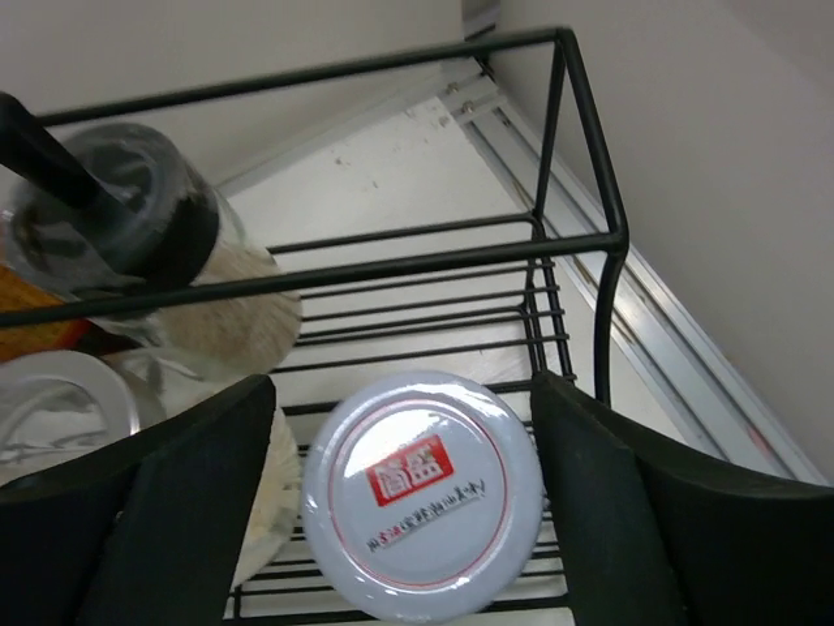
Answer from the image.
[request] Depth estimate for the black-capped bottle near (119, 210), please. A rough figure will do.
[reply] 15 cm
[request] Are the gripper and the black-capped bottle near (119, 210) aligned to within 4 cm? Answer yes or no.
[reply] No
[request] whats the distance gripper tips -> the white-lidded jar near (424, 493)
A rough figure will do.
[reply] 4 cm
